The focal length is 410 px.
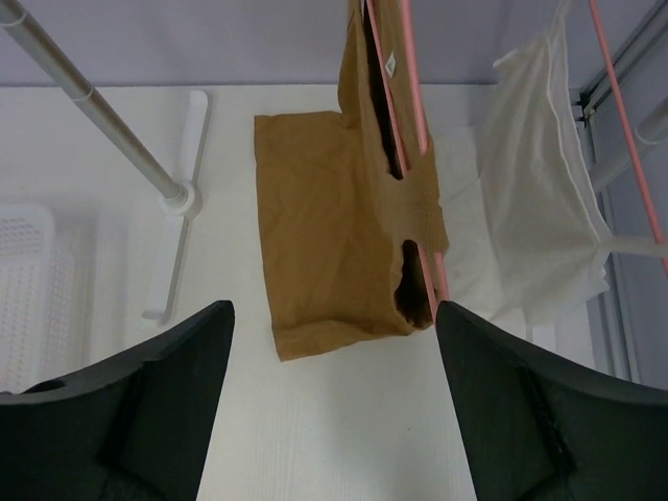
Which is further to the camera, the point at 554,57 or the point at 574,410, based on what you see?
the point at 554,57

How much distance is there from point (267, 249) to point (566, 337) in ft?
1.382

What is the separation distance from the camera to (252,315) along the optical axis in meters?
0.559

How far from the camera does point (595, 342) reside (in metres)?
0.539

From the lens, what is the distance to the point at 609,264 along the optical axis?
574 millimetres

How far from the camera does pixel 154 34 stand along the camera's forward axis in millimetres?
573

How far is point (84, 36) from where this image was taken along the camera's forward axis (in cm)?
57.9

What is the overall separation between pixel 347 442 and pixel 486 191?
38.2 centimetres

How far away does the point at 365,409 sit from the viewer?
1.701ft

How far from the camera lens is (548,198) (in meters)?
0.398

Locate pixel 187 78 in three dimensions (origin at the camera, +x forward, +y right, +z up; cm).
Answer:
(66.3, -24.6, 28.8)

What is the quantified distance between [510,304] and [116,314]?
0.535 m

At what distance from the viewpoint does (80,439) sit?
61 millimetres

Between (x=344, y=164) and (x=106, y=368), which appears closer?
(x=106, y=368)

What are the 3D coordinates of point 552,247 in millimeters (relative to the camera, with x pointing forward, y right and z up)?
(404, 214, 7)

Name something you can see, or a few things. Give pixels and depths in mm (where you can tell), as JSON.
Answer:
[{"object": "pink hanger", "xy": [414, 89]}, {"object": "white sheer garment", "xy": [543, 209], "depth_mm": 410}]

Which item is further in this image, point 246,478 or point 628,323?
point 628,323

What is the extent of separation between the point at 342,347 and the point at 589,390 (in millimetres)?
484
